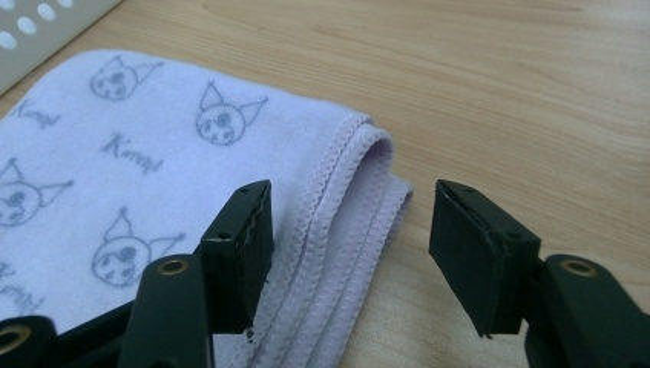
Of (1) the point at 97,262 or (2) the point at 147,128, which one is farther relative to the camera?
(2) the point at 147,128

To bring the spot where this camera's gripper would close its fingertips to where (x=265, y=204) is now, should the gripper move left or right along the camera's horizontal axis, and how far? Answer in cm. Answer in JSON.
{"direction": "left", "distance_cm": 2.4}

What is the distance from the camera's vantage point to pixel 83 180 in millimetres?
122

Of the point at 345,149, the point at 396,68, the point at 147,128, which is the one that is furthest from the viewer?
the point at 396,68

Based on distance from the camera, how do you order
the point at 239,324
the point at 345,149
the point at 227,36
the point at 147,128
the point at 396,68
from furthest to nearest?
1. the point at 227,36
2. the point at 396,68
3. the point at 147,128
4. the point at 345,149
5. the point at 239,324

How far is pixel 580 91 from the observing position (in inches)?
6.09

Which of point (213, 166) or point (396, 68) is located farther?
point (396, 68)

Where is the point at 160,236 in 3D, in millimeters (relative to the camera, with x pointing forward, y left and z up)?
(109, 54, -17)

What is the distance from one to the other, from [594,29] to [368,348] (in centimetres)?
19.9

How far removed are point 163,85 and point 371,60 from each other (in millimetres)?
106

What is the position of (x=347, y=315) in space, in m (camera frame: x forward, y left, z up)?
(0.103, -0.007, -0.041)

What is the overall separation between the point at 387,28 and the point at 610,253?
0.15 metres

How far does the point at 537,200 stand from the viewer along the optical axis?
0.13 m

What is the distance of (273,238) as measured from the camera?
105mm

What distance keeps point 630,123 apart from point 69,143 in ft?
0.76

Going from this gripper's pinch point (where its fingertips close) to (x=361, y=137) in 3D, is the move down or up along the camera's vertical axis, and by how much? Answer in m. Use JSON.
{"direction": "up", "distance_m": 0.021}

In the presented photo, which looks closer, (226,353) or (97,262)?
(226,353)

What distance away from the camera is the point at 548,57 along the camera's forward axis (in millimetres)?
169

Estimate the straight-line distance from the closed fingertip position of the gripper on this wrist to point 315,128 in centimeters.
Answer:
2.9

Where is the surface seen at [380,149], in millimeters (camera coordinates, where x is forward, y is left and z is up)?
(109, -19, 11)

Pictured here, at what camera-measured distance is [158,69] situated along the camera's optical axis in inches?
5.42

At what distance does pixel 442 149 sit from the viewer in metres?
0.15

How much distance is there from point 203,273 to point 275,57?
0.522 ft

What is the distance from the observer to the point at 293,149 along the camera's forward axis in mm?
116

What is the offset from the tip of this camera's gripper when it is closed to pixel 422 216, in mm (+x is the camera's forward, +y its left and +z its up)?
(17, -29, -6)

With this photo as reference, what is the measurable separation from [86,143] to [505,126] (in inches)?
6.89

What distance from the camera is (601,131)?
0.14 metres
